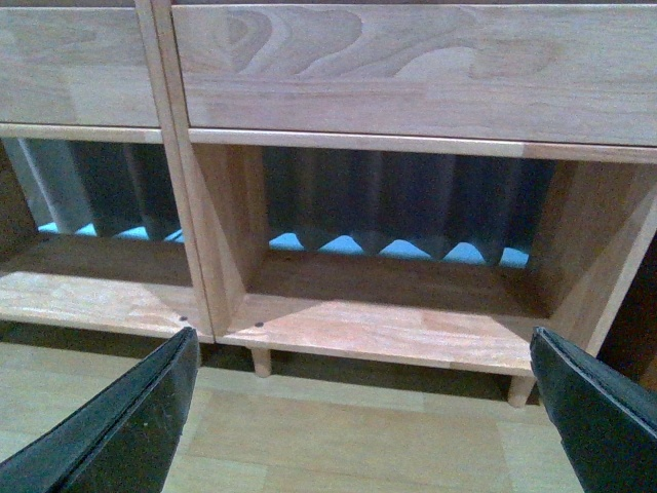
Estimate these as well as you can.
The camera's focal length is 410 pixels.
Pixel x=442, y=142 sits 17.9 inches from the camera.
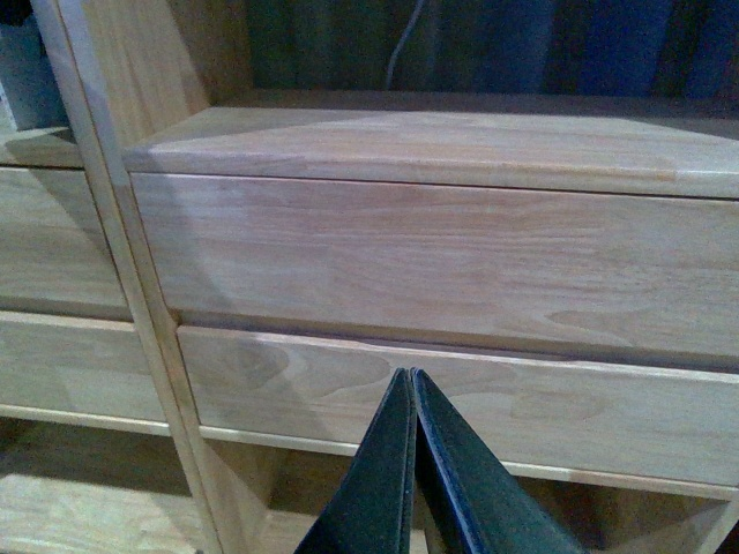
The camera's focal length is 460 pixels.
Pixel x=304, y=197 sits 13.9 inches from the camera.
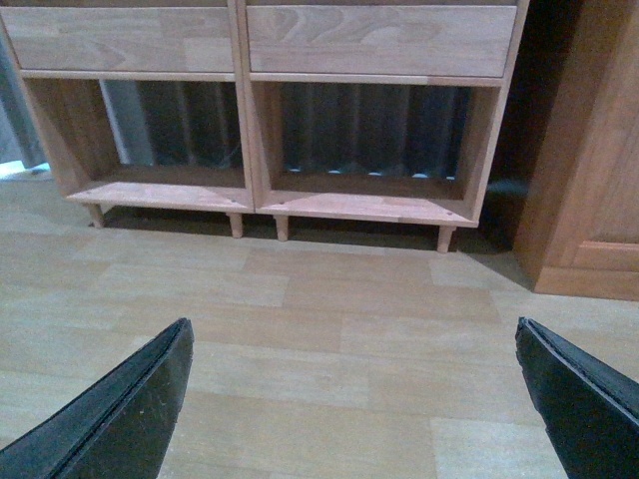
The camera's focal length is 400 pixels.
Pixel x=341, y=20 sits 32.2 inches from the camera.
